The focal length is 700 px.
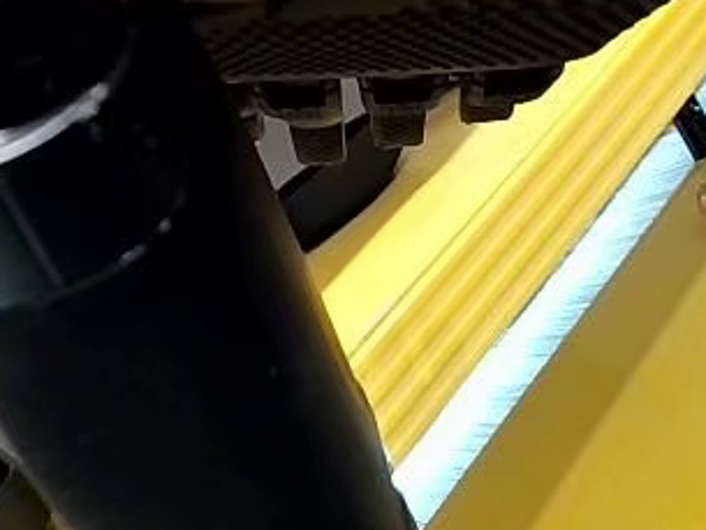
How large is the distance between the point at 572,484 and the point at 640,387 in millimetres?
143

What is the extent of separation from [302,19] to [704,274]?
36.44 inches

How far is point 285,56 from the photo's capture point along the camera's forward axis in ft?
0.239

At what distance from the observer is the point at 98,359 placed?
5.4 centimetres

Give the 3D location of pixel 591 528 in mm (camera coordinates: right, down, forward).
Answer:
(232, 258, 664)

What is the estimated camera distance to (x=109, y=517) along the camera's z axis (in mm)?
61

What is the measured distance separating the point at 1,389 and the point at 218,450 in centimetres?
1.9

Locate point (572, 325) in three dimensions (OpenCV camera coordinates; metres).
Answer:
(0.302, 0.086, 0.967)

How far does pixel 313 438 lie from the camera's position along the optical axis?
0.065 meters

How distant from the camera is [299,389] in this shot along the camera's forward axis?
0.063m

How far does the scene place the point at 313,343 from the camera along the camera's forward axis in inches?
2.61

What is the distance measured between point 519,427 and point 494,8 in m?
0.852

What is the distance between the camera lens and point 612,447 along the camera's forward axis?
0.733 m

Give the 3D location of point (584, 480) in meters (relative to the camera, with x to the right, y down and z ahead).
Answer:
(0.242, 0.227, 0.719)

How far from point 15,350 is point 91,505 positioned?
17 millimetres

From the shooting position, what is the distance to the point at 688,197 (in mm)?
1034

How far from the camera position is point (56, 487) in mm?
61
